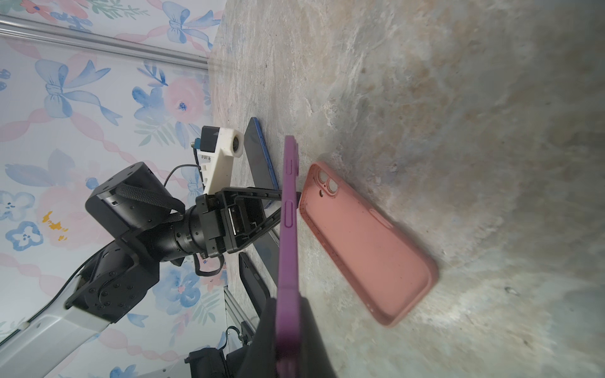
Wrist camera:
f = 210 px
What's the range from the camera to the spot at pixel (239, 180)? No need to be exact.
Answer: 0.50 m, roughly.
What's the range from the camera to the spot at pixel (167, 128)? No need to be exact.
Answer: 0.68 m, roughly.
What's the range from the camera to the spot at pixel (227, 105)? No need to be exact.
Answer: 0.54 m, roughly.
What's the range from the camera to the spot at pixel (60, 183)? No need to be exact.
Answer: 0.55 m, roughly.
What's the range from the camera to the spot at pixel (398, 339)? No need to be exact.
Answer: 0.17 m, roughly.
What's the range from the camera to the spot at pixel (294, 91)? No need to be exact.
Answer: 0.28 m, roughly.
